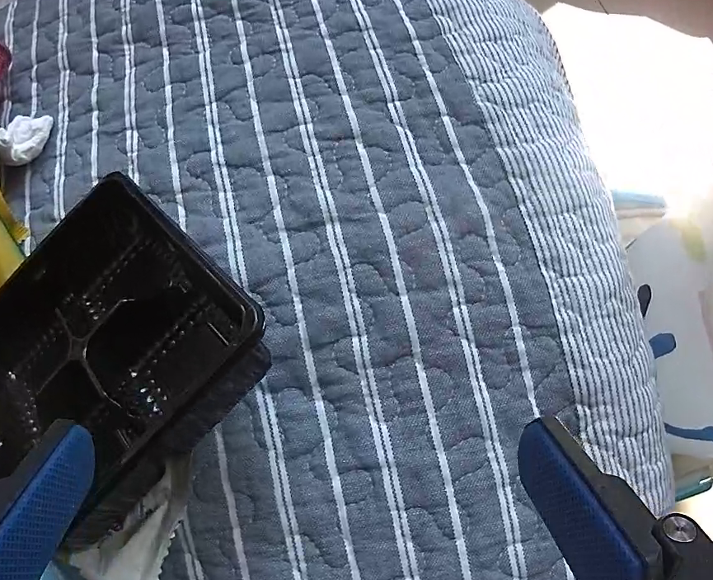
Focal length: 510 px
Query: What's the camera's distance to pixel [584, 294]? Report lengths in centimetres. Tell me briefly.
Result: Somewhere near 20.4 cm.
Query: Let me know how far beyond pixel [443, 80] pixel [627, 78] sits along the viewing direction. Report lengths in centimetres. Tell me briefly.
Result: 32.7 cm behind.
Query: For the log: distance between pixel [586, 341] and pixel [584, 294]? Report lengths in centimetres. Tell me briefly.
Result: approx 2.0 cm
